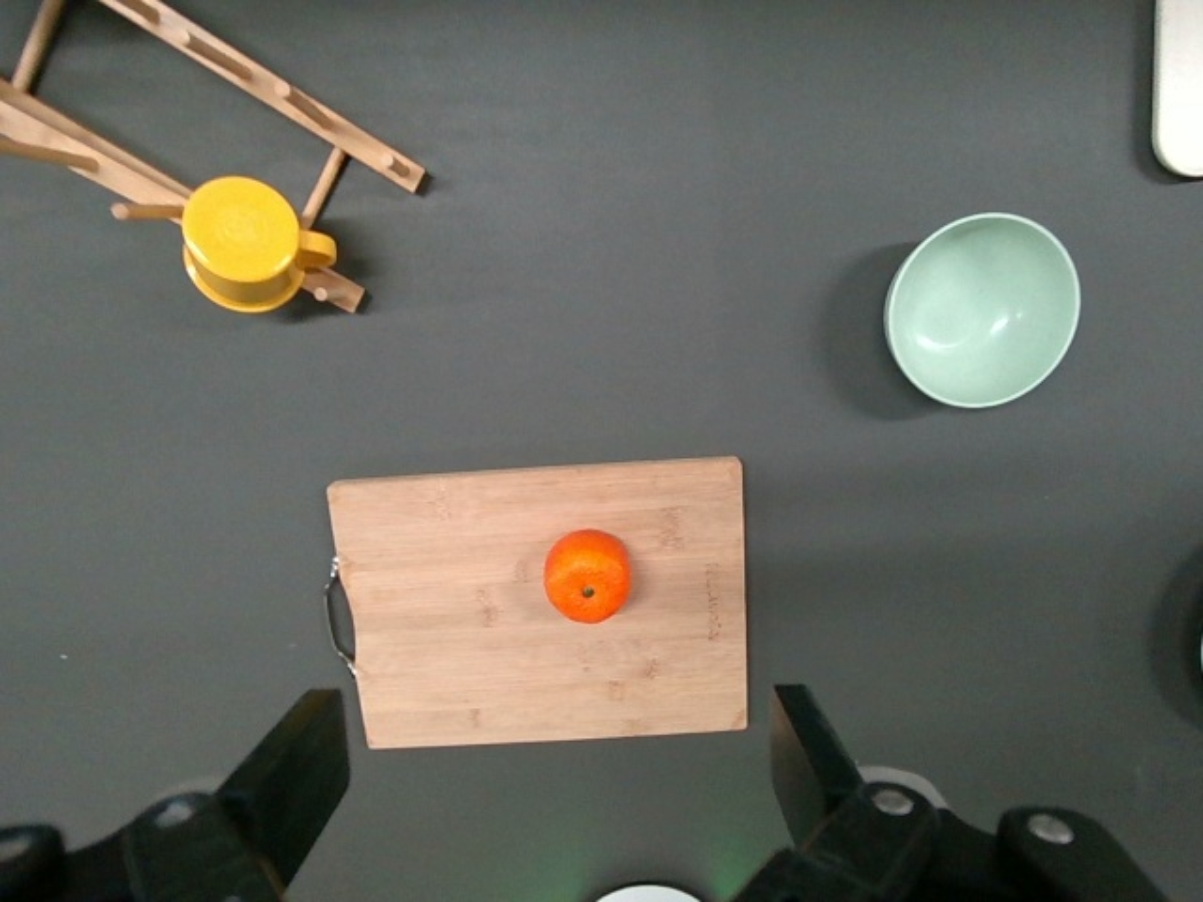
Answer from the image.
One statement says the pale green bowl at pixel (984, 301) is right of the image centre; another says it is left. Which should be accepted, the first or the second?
the first
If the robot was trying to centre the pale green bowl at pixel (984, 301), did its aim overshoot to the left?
yes
